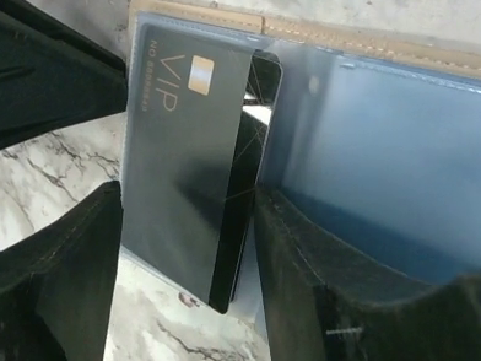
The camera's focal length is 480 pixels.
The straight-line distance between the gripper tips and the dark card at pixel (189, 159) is 1.6 centimeters.
